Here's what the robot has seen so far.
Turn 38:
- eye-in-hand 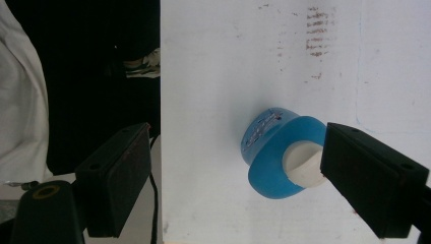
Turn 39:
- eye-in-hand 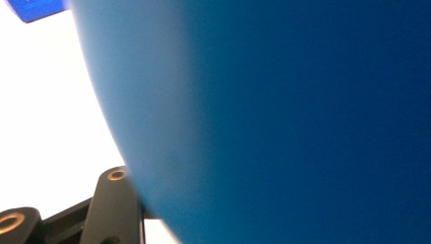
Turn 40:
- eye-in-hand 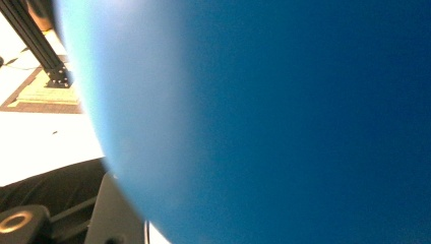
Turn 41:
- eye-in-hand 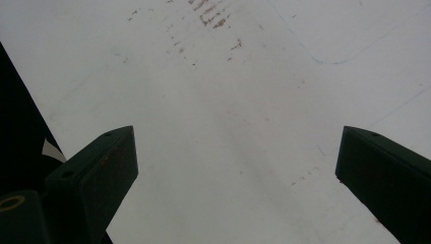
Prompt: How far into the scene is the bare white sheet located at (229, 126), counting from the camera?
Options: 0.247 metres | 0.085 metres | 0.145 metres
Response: 0.247 metres

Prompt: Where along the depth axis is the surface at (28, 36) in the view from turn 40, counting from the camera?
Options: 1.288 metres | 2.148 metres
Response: 1.288 metres

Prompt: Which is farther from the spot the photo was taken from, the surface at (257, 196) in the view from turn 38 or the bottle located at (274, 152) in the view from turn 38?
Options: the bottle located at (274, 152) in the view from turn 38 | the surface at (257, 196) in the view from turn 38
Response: the surface at (257, 196) in the view from turn 38

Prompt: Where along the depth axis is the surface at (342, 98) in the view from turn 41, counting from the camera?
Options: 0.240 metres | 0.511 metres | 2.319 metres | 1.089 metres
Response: 0.240 metres

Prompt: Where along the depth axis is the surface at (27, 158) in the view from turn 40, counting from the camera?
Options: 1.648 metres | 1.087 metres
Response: 1.087 metres

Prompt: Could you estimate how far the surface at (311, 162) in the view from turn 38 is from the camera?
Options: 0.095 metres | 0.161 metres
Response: 0.161 metres

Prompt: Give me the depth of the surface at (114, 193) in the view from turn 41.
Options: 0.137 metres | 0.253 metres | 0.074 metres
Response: 0.074 metres

